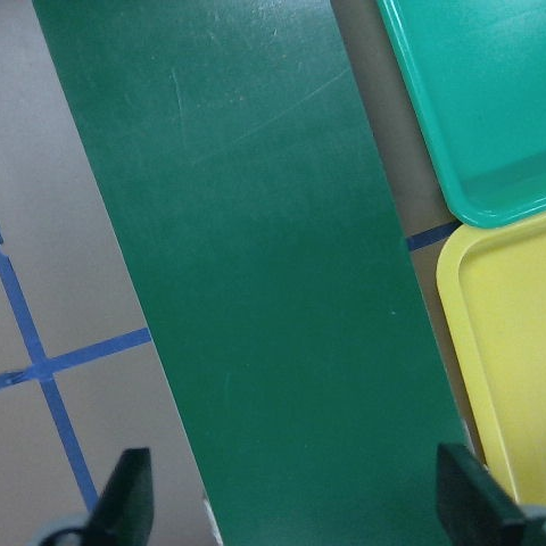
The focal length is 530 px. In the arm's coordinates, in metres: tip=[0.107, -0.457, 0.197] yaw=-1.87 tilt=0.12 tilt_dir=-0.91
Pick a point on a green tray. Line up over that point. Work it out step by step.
Green tray: pixel (509, 79)
Going straight down, the gripper lands at: (259, 375)
Gap right in the image ≈ 0.173 m
Gap up in the image ≈ 0.180 m
Image right, in the arm's axes = (cos(yaw), sin(yaw)) = (cos(-1.87), sin(-1.87)) = (-0.295, -0.956)
Image up, in the arm's axes = (-sin(yaw), cos(yaw)) = (0.956, -0.295)
Move = gap right × image right + gap up × image up = 0.173 × (-0.295, -0.956) + 0.180 × (0.956, -0.295) = (0.121, -0.218) m
Target = tip + move = (0.107, -0.457) + (0.121, -0.218) = (0.228, -0.675) m
Length of the move = √(0.121² + (-0.218)²) = 0.249 m
Already lined up (within 0.02 m)? 0.249 ≥ 0.02, so no
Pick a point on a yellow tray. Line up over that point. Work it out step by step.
Yellow tray: pixel (527, 287)
Going straight down, the gripper lands at: (259, 375)
Gap right in the image ≈ 0.189 m
Gap up in the image ≈ 0.041 m
Image right, in the arm's axes = (cos(yaw), sin(yaw)) = (cos(-1.87), sin(-1.87)) = (-0.295, -0.956)
Image up, in the arm's axes = (-sin(yaw), cos(yaw)) = (0.956, -0.295)
Move = gap right × image right + gap up × image up = 0.189 × (-0.295, -0.956) + 0.041 × (0.956, -0.295) = (-0.017, -0.193) m
Target = tip + move = (0.107, -0.457) + (-0.017, -0.193) = (0.090, -0.650) m
Length of the move = √((-0.017)² + (-0.193)²) = 0.194 m
Already lined up (within 0.02 m)? 0.194 ≥ 0.02, so no
